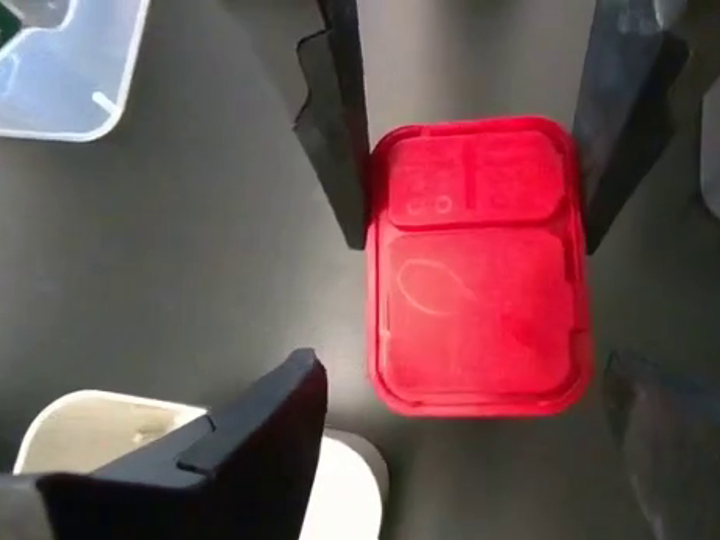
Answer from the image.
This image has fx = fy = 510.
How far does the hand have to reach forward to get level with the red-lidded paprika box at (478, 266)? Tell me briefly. Roughly 0.009 m.
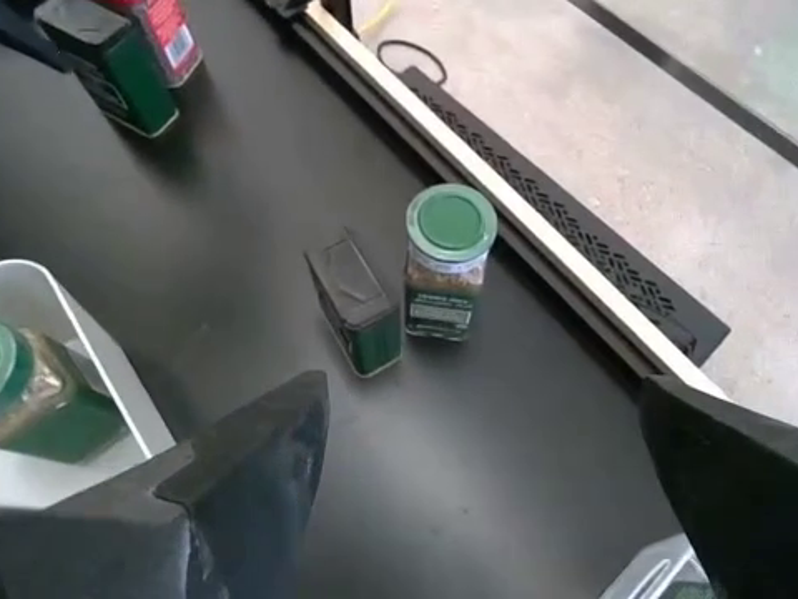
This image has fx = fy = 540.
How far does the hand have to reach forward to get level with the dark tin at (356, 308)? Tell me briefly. Roughly 0.152 m.
